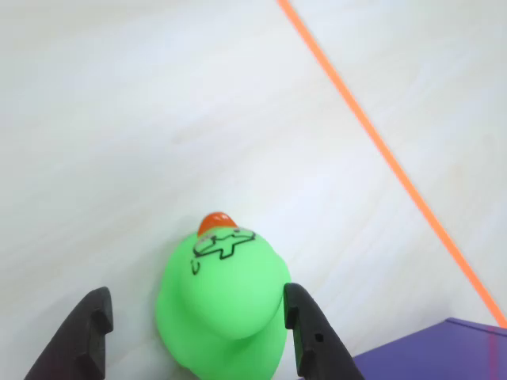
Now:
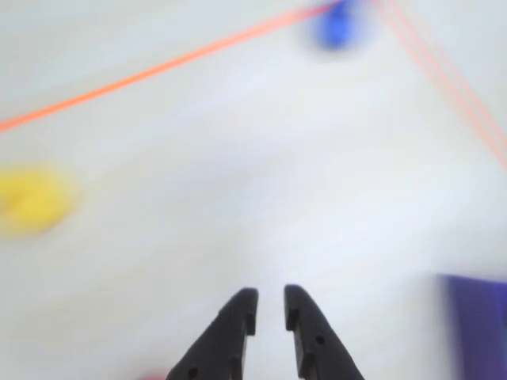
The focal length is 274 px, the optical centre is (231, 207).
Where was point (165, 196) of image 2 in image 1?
out of view
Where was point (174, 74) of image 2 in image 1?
out of view
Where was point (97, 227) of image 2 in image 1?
out of view
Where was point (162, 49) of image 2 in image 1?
out of view
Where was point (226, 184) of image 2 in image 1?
out of view
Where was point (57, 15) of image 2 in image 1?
out of view
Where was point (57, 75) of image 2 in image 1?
out of view
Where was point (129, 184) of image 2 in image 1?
out of view
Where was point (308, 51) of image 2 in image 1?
out of view
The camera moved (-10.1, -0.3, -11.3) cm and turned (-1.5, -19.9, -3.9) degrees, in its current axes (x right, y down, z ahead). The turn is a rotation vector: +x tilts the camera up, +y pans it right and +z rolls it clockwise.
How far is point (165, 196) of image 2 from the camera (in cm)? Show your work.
Match in image 1: out of view, so can't triangulate
Depth ≈ 26.7 cm
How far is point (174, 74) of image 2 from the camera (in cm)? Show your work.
Match in image 1: out of view, so can't triangulate
Depth ≈ 31.0 cm
